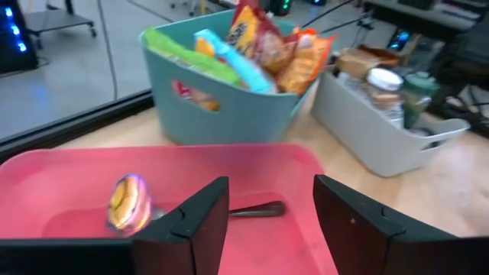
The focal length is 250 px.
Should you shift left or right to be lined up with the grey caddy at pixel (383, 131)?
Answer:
right
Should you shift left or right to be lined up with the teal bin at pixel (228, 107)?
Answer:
left
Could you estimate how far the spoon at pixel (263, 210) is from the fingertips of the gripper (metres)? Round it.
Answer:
0.16
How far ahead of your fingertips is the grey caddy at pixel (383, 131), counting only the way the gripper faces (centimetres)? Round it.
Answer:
21
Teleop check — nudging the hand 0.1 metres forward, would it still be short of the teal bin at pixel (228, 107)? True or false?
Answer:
true
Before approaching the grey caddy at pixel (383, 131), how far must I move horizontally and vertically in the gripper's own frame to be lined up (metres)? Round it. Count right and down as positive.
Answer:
(0.16, 0.04)
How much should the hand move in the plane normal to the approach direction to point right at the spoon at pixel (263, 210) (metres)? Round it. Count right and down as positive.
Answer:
(0.01, 0.10)
